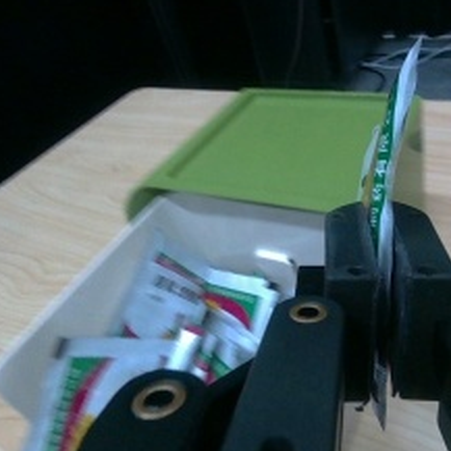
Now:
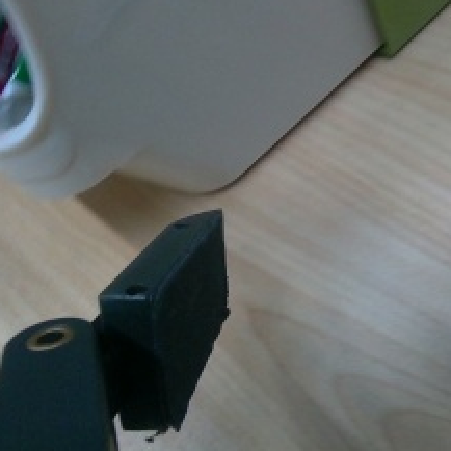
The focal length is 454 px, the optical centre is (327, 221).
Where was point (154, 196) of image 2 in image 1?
out of view
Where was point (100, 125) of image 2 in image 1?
out of view
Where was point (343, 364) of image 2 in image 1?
out of view
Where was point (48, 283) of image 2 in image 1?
out of view
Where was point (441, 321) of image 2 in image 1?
out of view
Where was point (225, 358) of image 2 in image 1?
out of view
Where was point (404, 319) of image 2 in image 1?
out of view
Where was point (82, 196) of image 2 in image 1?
out of view
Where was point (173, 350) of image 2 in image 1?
on the gripper
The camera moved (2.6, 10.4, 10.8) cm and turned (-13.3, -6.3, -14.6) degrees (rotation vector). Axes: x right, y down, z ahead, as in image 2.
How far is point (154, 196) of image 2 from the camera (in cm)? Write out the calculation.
Same point in image 1: out of view, so can't triangulate
Depth ≈ 15.7 cm
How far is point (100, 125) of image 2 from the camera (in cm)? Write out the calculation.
Same point in image 1: out of view, so can't triangulate
Depth ≈ 10.3 cm
